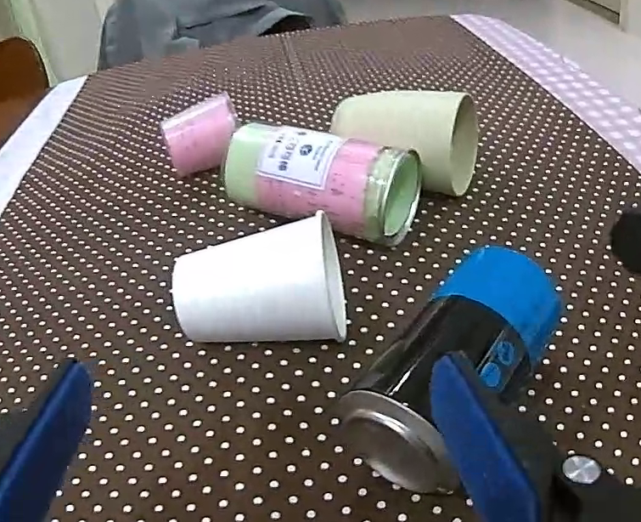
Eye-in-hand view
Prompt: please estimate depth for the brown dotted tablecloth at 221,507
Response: Around 223 mm.

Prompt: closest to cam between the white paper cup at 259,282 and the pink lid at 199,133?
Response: That's the white paper cup.

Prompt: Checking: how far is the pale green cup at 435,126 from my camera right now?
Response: 348 mm, roughly.

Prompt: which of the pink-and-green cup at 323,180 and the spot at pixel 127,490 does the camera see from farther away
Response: The pink-and-green cup at 323,180 is further.

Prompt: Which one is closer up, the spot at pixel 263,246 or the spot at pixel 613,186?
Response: Pretty sure it's the spot at pixel 263,246.

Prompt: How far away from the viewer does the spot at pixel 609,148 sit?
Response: Estimated at 417 mm.

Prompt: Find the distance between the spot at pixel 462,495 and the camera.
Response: That's 219 mm.

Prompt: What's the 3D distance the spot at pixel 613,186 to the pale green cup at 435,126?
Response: Somewhere around 169 mm.

